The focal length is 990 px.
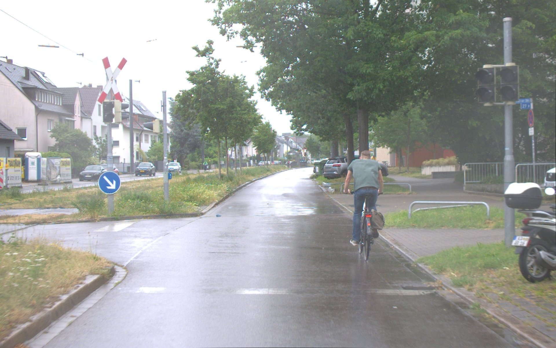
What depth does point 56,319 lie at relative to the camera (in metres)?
9.23

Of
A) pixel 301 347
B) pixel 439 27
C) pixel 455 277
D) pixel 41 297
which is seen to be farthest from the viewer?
pixel 439 27

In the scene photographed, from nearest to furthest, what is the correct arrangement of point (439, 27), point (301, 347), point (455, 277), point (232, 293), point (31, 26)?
point (301, 347)
point (232, 293)
point (455, 277)
point (31, 26)
point (439, 27)

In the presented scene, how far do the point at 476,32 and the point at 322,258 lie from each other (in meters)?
25.8

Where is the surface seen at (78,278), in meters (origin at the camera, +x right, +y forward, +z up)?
(-2.32, 11.64, -1.26)

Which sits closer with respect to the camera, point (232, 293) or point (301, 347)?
point (301, 347)

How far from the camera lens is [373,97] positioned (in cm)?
4147

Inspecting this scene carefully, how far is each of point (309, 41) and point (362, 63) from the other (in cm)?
253

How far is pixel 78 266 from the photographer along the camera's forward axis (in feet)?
41.4

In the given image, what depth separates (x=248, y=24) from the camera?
43.1 meters

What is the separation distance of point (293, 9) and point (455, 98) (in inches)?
337

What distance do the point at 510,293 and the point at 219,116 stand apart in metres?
41.1

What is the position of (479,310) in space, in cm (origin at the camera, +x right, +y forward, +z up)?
(213, 1038, -145)

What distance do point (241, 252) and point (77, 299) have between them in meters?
6.54

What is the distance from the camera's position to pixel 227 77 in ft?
171

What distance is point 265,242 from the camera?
18538 mm

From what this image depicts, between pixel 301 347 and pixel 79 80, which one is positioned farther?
pixel 79 80

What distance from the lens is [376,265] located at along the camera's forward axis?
1483 cm

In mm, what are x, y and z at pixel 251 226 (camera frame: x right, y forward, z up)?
(-565, 22653, -1275)

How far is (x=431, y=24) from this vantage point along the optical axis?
1628 inches

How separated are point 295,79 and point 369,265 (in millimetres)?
38316

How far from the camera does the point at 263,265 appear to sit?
581 inches
